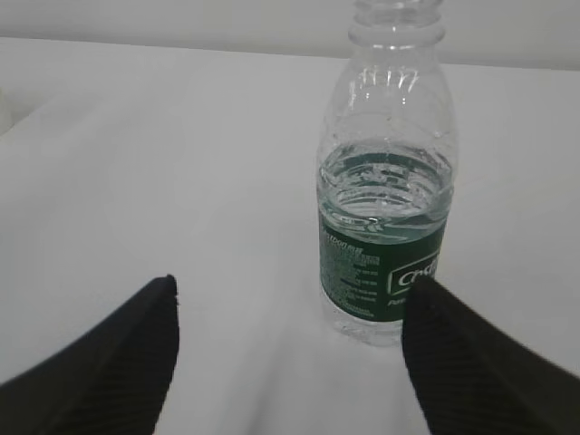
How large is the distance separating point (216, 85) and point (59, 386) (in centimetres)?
45.3

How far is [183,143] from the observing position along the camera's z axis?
40.9 cm

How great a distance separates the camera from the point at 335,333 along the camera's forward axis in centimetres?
24.7

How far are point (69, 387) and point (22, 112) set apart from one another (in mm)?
490

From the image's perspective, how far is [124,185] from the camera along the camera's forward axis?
0.365 m

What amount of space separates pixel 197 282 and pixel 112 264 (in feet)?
0.205

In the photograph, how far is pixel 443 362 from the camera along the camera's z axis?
0.310 feet

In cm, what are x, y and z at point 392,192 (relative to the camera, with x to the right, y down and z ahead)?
(4.1, -0.4, 18.0)

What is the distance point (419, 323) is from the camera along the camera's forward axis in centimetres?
10.8

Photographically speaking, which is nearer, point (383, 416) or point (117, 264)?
point (383, 416)

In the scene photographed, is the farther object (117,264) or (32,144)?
(32,144)

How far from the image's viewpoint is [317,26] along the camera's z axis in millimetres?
529

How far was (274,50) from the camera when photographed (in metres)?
0.566

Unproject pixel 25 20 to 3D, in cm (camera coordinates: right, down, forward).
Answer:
(-38.3, -26.0, 64.4)

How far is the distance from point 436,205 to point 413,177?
0.054 ft

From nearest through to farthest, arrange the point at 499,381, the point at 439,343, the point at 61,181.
the point at 499,381
the point at 439,343
the point at 61,181

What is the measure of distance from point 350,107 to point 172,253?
0.587 ft

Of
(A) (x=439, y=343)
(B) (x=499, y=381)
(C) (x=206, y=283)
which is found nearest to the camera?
(B) (x=499, y=381)

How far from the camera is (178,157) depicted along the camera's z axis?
0.391 m

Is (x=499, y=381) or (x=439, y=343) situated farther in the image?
(x=439, y=343)

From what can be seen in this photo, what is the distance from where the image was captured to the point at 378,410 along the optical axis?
214mm

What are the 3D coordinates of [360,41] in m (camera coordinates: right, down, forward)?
(0.025, -0.058, 0.161)

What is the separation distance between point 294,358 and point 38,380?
0.178 meters
